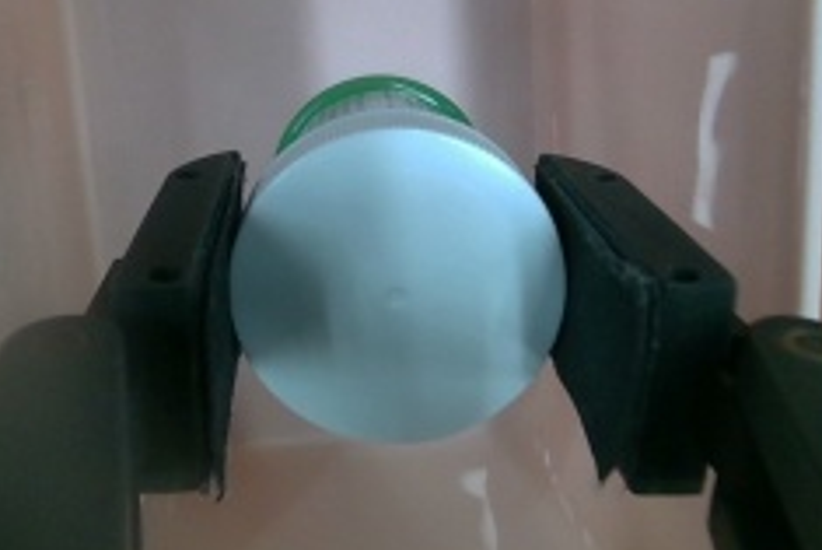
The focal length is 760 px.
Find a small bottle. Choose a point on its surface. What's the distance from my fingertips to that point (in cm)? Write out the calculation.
Where the fingertips would meet: at (380, 226), depth ≈ 11.2 cm
Small bottle: at (397, 282), depth ≈ 8.8 cm
Ahead = object depth - fingertip depth = 8.8 - 11.2 = -2.4 cm
Right of the fingertips ≈ 0.0 cm
Down from the fingertips ≈ 0.5 cm
Straight-line distance = √(ahead² + right² + down²) = √((-2.4)² + 0.0² + 0.5²) = 2.5 cm
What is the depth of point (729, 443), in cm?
7.2
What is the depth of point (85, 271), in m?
0.238
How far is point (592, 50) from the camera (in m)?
0.226
